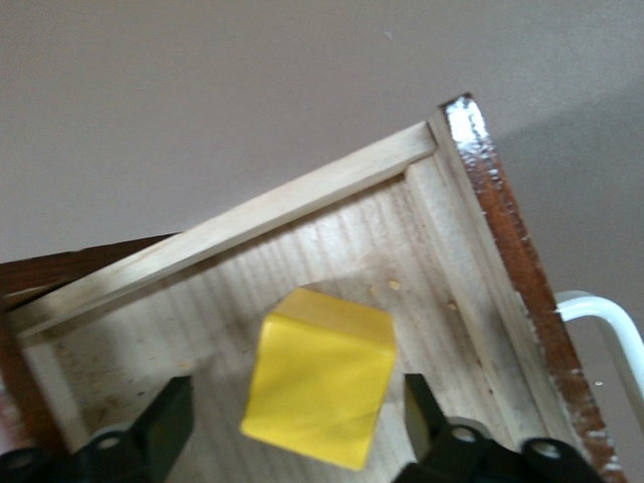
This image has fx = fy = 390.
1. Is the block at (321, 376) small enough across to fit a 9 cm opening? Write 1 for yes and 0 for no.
1
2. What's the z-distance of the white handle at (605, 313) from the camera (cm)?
14.1
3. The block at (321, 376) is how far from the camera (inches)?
5.4
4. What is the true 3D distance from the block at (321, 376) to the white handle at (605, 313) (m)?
0.106
